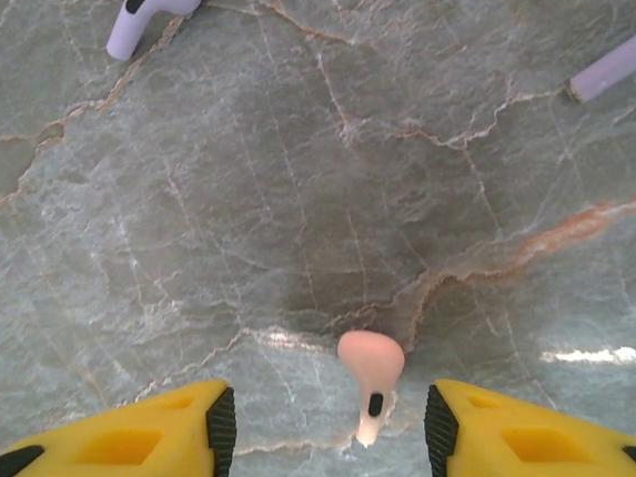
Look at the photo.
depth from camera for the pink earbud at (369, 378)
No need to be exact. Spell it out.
one hundred three millimetres
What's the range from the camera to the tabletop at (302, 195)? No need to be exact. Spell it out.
one hundred ten millimetres
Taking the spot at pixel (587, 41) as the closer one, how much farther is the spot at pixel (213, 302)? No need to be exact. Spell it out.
thirty-seven millimetres
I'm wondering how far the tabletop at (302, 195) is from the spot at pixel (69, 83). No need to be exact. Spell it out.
seventy-four millimetres
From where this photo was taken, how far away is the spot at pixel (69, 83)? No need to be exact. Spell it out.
one hundred twenty-two millimetres
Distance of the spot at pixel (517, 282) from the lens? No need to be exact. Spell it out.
one hundred millimetres
